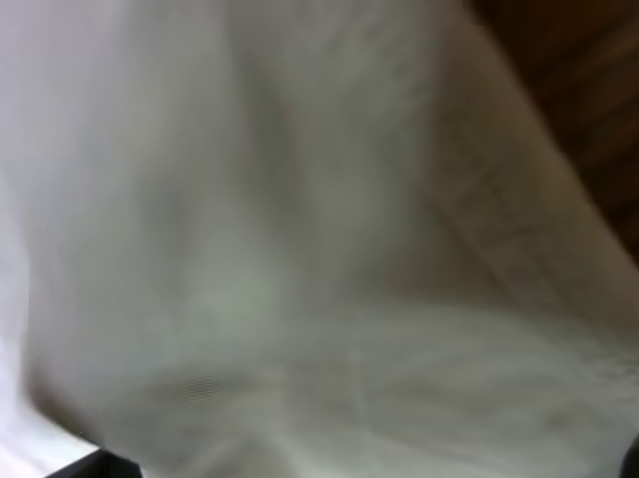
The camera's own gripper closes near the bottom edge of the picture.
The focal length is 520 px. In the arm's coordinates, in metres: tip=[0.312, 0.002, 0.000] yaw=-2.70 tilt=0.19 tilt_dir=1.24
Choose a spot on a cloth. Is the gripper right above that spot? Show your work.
Cloth: pixel (354, 367)
Going straight down, the gripper lands at: (386, 438)
Gap right in the image ~ -0.006 m
Gap up in the image ~ 0.017 m
Image right, in the arm's axes = (cos(yaw), sin(yaw)) = (cos(-2.70), sin(-2.70)) = (-0.904, -0.427)
Image up, in the arm's axes = (-sin(yaw), cos(yaw)) = (0.427, -0.904)
Move = gap right * image right + gap up * image up = -0.006 * (-0.904, -0.427) + 0.017 * (0.427, -0.904) = (0.013, -0.013) m
Target = tip + move = (0.312, 0.002) + (0.013, -0.013) = (0.325, -0.011) m
Length of the move = sqrt(0.013**2 + (-0.013)**2) = 0.018 m
Lined up (within 0.02 m)? 0.018 < 0.02, so yes
